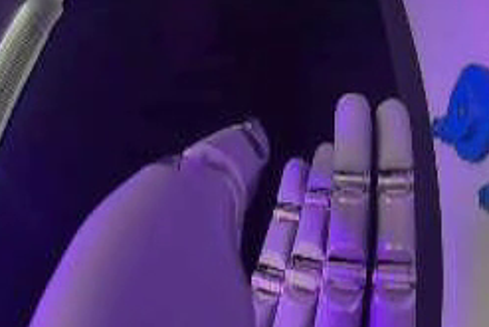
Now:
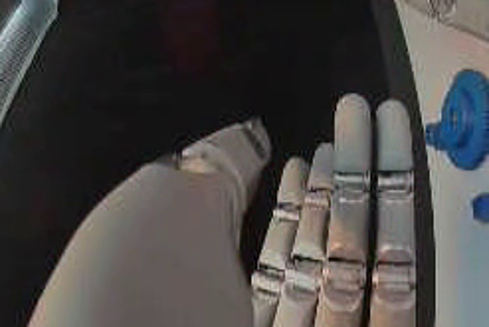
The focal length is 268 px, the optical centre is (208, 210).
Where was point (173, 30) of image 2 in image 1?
[178, 27]
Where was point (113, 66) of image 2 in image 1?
[119, 63]
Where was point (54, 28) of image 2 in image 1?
[59, 25]
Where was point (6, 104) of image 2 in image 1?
[12, 101]
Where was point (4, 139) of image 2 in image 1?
[10, 136]
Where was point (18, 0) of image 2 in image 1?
out of view
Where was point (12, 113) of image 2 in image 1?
[18, 111]
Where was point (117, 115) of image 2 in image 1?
[123, 112]
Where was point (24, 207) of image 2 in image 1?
[30, 203]
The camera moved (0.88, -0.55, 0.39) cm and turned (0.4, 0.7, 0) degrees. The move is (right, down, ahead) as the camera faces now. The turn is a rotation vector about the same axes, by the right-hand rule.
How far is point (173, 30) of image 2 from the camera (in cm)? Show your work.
Match in image 1: (178, 27)
Lens distortion: too large to triangulate
Estimated depth ≈ 91.6 cm
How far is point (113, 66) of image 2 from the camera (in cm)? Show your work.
Match in image 1: (119, 63)
Lens distortion: too large to triangulate
Estimated depth ≈ 95.7 cm
